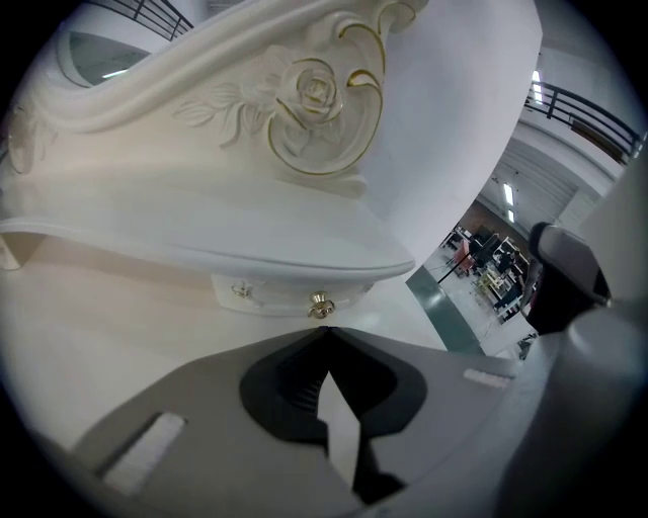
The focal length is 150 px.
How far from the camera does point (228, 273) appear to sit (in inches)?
2.74

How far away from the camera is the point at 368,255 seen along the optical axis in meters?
0.113

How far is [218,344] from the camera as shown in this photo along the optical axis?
0.104 m

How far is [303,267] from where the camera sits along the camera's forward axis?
0.272 ft

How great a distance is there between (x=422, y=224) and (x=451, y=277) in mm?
3366

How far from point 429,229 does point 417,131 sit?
12.55 inches

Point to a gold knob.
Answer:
(320,305)

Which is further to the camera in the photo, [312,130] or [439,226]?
[439,226]

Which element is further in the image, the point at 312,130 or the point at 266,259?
the point at 312,130

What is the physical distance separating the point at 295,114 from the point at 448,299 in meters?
2.794

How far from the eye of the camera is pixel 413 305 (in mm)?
236

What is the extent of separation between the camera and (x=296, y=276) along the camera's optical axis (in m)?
0.082

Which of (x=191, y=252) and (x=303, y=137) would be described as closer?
(x=191, y=252)

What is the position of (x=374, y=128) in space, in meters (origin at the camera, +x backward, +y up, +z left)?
(-0.140, 0.144, -0.055)

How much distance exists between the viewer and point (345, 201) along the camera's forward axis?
193mm

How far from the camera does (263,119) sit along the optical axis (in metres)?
0.110

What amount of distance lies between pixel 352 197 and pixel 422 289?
2.184 m

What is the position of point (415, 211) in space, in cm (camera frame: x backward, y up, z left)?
(-34.7, 11.2, -22.6)
